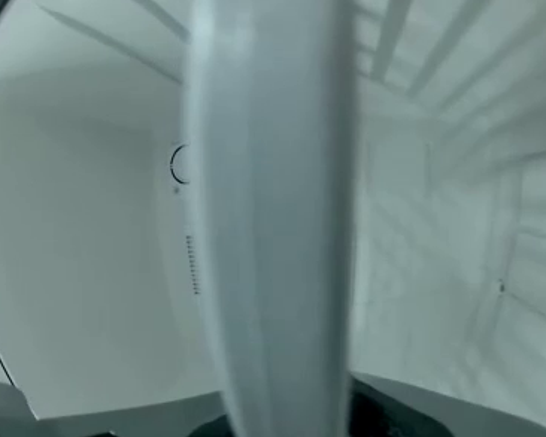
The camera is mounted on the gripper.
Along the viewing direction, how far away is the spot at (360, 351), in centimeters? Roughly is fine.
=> 22cm.
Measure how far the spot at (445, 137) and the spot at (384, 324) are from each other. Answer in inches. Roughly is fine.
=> 8in or so.
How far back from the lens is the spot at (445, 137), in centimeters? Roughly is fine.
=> Somewhere near 17cm.
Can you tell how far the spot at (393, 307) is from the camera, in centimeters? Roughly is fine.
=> 20cm from the camera.
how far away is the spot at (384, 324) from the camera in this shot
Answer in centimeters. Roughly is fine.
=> 21cm from the camera.
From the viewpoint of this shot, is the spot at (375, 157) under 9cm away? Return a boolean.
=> false
